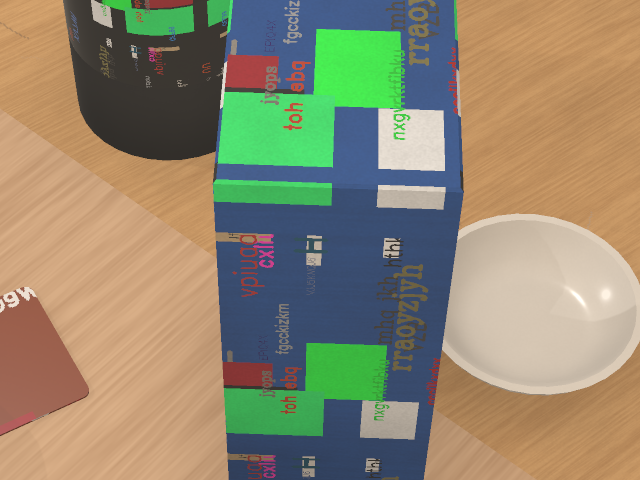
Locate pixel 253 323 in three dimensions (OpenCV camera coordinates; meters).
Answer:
(-0.018, 0.022, 0.411)

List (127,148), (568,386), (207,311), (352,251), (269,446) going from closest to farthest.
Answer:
(352,251) < (269,446) < (568,386) < (207,311) < (127,148)

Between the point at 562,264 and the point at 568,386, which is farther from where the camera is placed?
the point at 562,264

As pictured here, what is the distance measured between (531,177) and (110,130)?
0.538 ft

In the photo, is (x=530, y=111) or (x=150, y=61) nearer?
(x=150, y=61)

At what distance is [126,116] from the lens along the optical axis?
23.12 inches

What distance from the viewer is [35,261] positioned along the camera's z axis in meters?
0.57

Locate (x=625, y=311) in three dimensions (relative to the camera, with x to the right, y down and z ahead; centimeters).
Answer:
(10.7, 2.5, 54.3)

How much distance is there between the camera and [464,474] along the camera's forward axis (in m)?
0.52

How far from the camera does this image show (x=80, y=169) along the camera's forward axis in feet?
1.96

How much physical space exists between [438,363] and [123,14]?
0.639ft

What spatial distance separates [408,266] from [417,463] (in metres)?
0.10

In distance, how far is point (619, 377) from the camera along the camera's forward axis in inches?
21.38

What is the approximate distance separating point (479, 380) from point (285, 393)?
0.404ft

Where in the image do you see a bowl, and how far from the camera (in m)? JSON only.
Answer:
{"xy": [539, 305], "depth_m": 0.557}

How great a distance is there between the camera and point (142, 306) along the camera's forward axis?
1.831 feet

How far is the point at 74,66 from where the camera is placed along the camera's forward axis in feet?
1.96

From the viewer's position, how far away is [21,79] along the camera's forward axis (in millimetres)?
629
